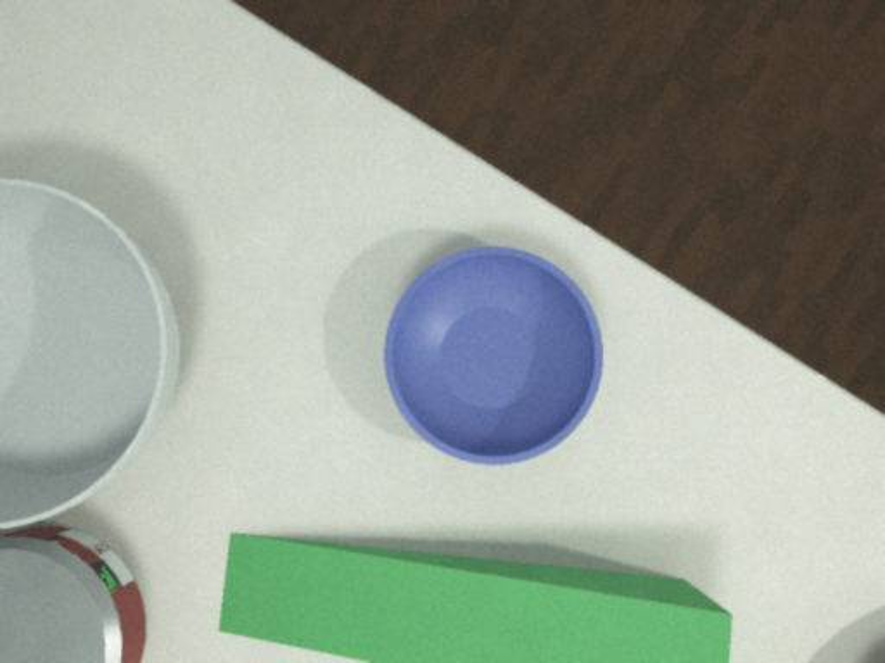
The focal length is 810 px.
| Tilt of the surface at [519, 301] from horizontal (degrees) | 30 |
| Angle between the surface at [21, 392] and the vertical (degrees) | 90 |
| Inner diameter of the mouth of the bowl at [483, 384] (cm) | 8 |
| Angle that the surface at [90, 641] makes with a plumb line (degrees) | 90 |
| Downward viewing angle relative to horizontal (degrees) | 85 |
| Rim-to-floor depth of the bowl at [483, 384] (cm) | 2 |
